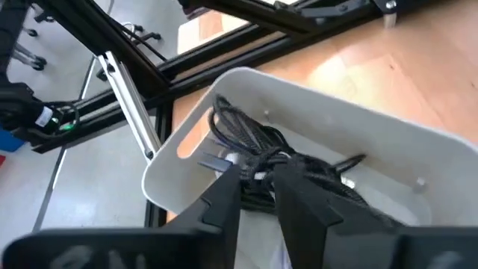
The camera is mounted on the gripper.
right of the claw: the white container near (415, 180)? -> yes
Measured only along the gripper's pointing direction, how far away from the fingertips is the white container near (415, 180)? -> 0.052 m
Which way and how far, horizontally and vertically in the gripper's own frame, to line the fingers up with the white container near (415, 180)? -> 0.115 m to the right, 0.034 m down
